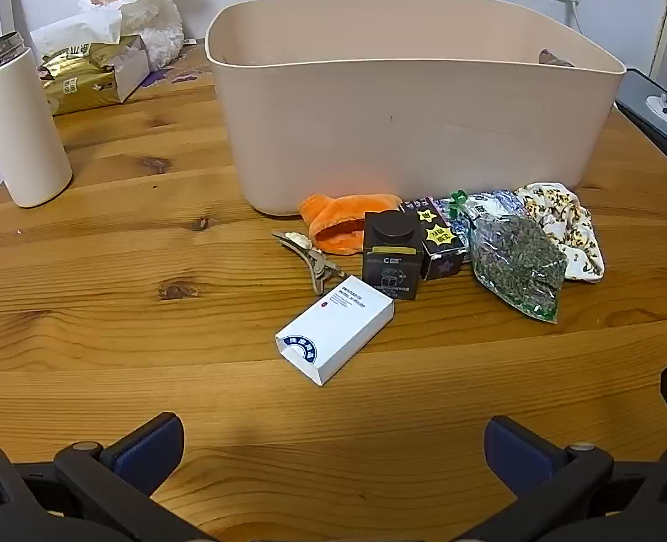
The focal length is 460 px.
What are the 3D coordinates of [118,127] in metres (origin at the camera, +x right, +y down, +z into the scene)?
(-0.236, -0.162, 0.450)

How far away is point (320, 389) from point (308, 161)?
0.444ft

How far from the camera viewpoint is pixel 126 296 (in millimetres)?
275

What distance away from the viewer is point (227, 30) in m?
0.351

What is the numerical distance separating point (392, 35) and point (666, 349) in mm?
364

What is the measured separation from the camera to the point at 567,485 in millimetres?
73

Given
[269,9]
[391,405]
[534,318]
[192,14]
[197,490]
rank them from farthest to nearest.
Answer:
[192,14]
[269,9]
[534,318]
[391,405]
[197,490]

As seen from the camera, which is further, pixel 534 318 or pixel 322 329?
pixel 534 318

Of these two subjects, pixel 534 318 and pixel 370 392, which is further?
pixel 534 318

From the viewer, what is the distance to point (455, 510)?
18.1 centimetres

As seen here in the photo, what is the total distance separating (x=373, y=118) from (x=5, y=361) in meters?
0.278

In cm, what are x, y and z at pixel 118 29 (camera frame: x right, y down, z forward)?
(-26.9, -31.2, 47.6)

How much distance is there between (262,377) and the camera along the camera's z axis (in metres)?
0.233

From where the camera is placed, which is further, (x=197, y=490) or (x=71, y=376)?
(x=71, y=376)

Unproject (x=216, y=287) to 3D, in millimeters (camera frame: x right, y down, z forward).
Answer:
(-72, 10, 278)

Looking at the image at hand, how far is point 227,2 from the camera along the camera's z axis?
0.631 meters

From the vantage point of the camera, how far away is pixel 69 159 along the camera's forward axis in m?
0.410

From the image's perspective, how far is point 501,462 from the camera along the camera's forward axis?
117 mm

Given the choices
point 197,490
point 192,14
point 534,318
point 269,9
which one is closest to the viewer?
point 197,490

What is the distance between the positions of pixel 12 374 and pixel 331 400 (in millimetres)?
202

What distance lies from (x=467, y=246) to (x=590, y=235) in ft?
0.313

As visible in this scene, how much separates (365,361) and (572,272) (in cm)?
14.9

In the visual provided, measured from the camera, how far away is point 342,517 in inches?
7.10
